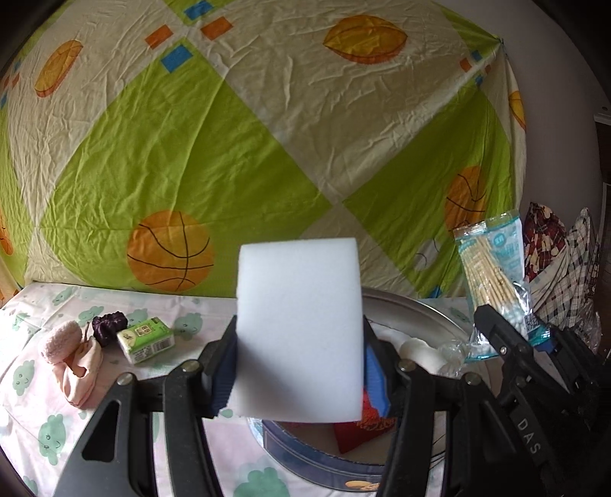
the white sponge block at (x=300, y=304) est. width - 2.2 inches
